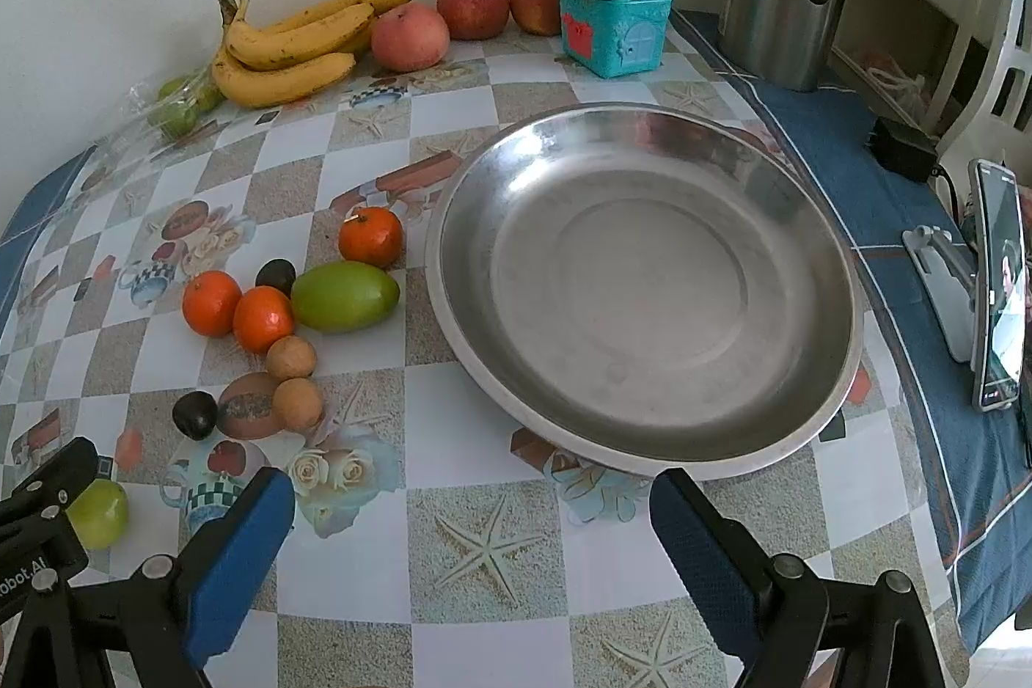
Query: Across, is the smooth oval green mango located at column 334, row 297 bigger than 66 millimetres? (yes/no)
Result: no
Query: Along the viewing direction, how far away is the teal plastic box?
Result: I'd estimate 287 millimetres.
